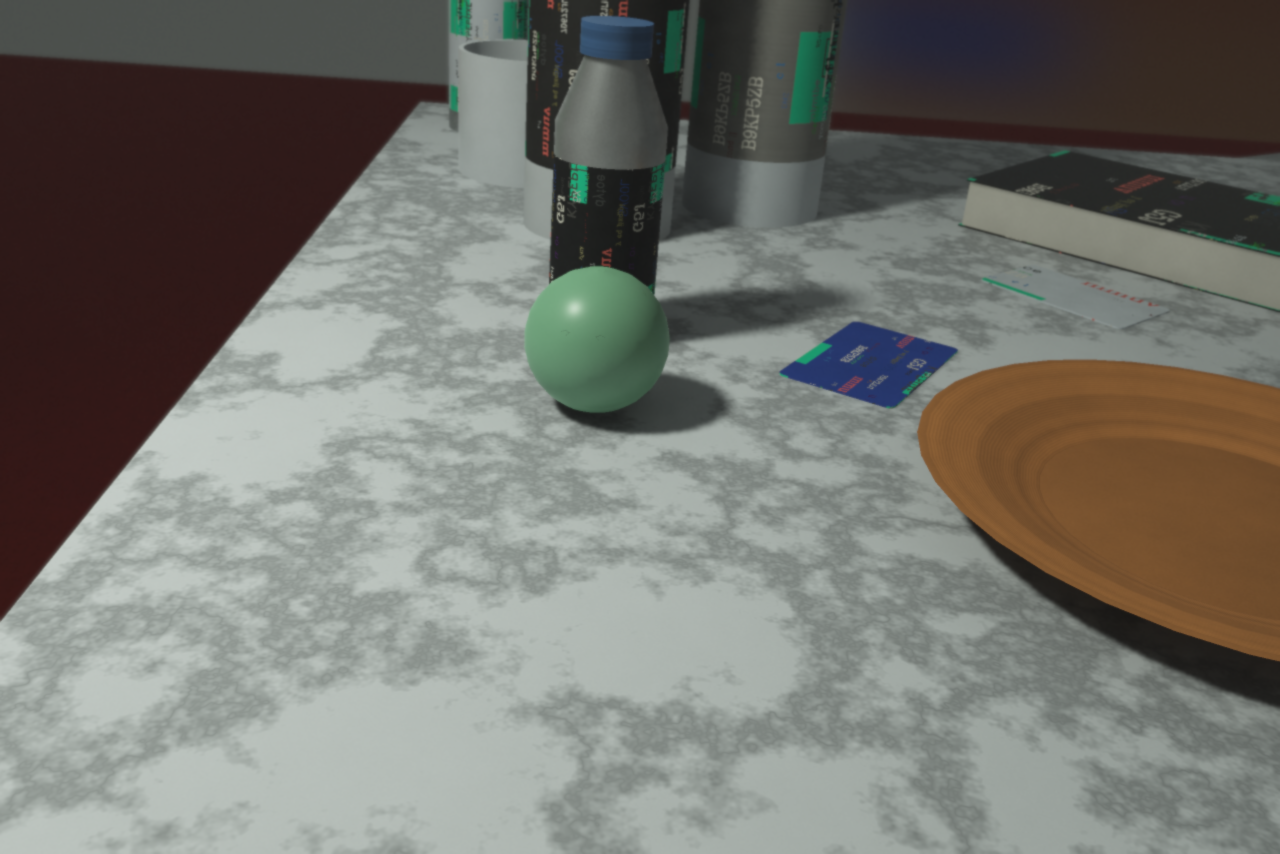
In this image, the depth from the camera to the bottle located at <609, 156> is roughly 48 centimetres.
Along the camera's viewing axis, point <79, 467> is 185 centimetres out.
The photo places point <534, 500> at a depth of 39 centimetres.
